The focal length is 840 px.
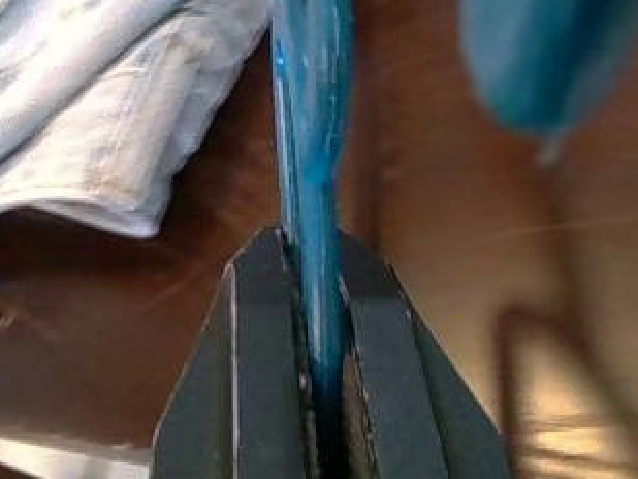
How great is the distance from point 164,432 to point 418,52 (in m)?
0.165

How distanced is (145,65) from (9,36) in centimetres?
6.1

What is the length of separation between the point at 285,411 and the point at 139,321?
151 mm

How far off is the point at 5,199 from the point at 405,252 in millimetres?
115

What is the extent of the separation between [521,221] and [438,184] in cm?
2.3

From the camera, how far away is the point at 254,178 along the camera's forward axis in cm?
22.2

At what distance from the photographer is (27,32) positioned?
0.828ft

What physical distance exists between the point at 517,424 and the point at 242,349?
0.099 m

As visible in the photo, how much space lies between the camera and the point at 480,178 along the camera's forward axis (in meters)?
0.192

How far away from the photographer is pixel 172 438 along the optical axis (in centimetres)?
7.3

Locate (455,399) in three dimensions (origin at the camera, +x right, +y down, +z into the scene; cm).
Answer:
(1.2, 1.4, 8.0)

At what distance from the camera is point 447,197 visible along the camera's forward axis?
0.195m

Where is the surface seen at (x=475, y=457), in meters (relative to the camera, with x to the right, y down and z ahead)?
(0.013, 0.018, 0.075)

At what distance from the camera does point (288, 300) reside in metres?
0.086

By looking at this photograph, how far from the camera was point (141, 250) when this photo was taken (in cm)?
22.9

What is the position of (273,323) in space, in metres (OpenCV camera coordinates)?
(-0.005, 0.008, 0.083)

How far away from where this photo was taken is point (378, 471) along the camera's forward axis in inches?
2.78

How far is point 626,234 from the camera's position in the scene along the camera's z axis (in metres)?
0.170
